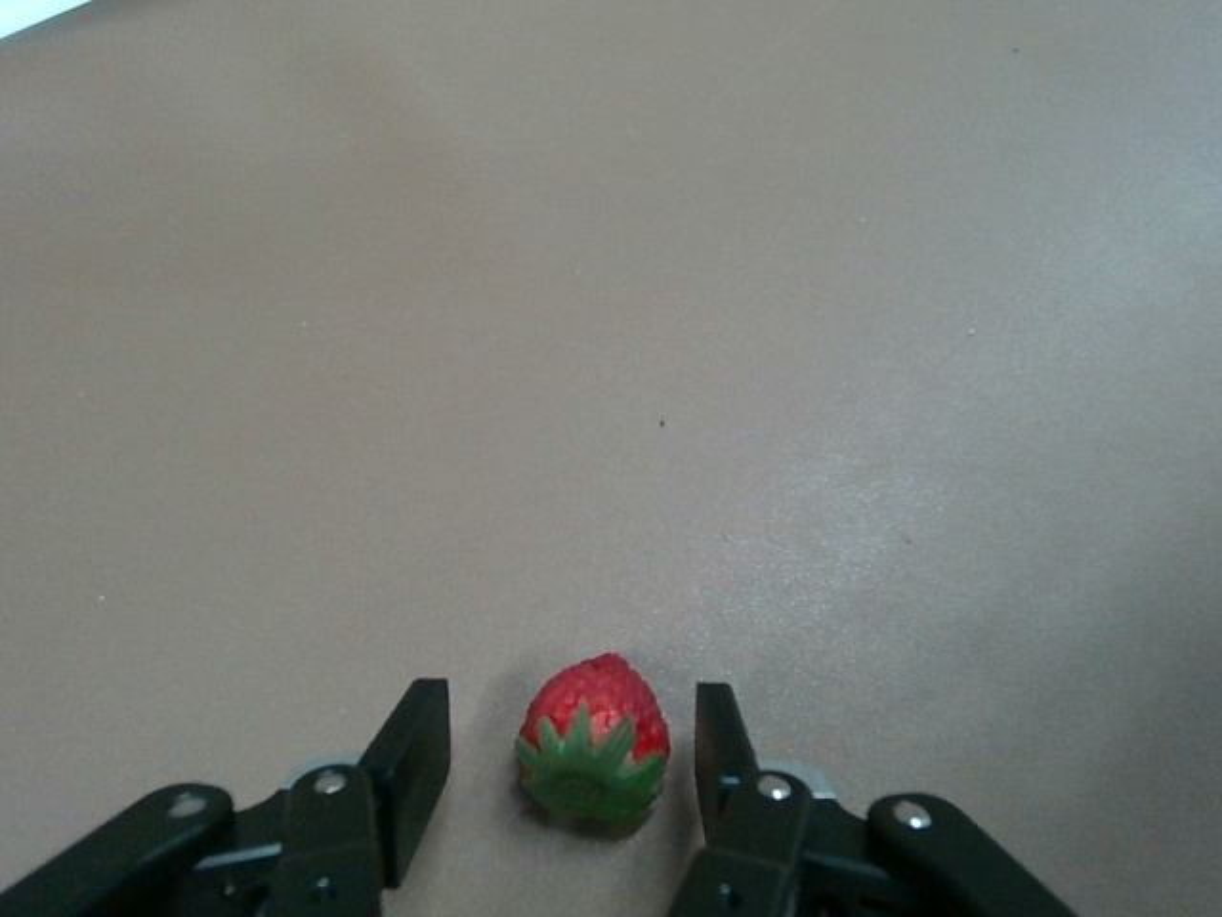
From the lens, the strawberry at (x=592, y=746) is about 5.5 inches away.
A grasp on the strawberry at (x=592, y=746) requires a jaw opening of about 1.2 inches.
